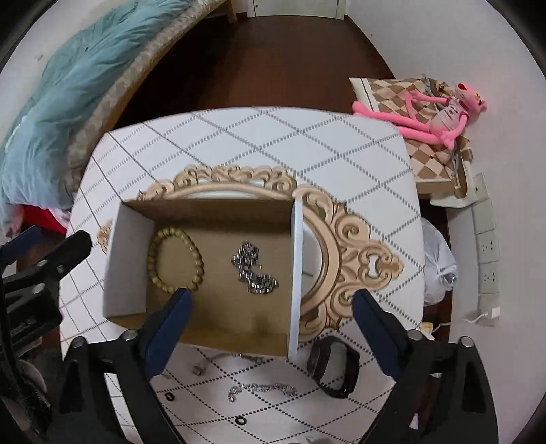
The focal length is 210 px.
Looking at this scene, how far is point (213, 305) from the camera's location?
0.207 m

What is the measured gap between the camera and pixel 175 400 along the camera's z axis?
17.9cm

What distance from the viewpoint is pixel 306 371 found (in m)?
0.185

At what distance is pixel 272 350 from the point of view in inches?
5.57

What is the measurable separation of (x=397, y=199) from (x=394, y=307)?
128 millimetres

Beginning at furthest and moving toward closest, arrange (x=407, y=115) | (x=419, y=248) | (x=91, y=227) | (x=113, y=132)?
(x=407, y=115) → (x=113, y=132) → (x=91, y=227) → (x=419, y=248)

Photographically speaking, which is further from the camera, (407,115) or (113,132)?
(407,115)

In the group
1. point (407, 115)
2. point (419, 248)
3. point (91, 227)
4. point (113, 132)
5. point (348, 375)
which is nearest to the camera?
point (348, 375)

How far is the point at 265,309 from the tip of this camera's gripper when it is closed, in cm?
8.5

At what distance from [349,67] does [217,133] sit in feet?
3.895

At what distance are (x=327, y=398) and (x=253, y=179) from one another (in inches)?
10.54

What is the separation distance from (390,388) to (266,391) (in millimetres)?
148

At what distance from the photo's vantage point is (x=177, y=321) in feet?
0.296

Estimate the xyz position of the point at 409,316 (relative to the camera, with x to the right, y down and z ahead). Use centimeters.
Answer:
(15.7, 9.6, 18.9)

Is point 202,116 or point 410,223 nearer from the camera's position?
point 410,223

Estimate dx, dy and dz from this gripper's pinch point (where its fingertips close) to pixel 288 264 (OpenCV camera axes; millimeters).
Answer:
(16, -4, 84)

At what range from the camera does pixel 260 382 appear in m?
0.184

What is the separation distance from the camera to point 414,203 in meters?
0.221

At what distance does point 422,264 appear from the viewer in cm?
20.2

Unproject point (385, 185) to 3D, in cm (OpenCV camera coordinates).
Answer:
(14.1, -5.8, 22.9)

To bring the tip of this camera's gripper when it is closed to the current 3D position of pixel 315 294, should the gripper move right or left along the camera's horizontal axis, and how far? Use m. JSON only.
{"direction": "right", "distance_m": 0.043}

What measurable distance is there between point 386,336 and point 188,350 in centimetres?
20.9

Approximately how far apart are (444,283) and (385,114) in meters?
0.536

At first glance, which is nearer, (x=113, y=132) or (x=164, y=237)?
(x=164, y=237)

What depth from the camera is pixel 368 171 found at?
0.235 m

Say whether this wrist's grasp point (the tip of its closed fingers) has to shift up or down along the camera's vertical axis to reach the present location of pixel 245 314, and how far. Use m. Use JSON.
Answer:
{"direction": "down", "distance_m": 0.047}

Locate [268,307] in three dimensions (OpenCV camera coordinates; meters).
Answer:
(-0.003, 0.076, 0.204)
